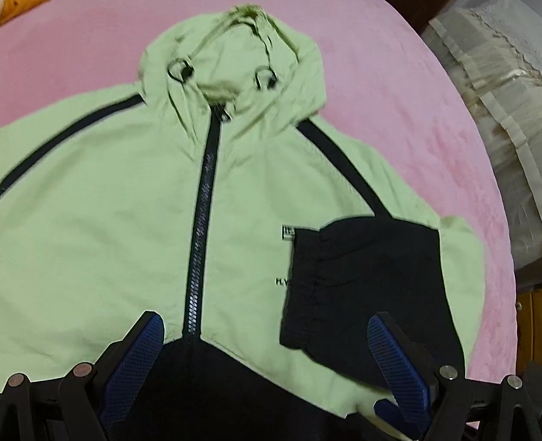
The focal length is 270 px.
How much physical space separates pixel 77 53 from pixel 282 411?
0.526 metres

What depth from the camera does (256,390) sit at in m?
0.183

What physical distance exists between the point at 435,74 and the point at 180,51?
2.234 ft

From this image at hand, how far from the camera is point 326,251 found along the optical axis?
0.243 metres

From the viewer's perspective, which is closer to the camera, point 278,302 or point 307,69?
point 278,302

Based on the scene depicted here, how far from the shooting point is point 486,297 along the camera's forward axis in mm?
310

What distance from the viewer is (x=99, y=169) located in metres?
0.210

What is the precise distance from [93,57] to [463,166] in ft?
2.136

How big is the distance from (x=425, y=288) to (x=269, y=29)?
0.444 meters

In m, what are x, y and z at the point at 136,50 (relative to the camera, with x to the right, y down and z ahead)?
(-0.190, -0.252, 0.297)

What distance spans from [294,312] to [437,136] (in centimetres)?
42.9

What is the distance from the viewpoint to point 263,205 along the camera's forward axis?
0.250 m

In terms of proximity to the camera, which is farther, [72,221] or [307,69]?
[307,69]

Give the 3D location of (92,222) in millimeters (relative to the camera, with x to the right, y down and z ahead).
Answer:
(-151, -1, 192)

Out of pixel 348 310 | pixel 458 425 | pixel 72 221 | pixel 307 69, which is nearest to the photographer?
pixel 458 425

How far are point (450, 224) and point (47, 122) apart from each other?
0.517 metres

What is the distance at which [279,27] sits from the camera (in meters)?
0.374

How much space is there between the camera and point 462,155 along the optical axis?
42.6 centimetres

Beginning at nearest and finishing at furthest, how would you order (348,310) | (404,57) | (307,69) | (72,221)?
(72,221), (348,310), (307,69), (404,57)

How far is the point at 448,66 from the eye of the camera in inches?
40.80

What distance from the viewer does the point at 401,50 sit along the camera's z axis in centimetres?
56.2

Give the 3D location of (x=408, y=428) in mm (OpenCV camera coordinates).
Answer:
(114, 163, 146)
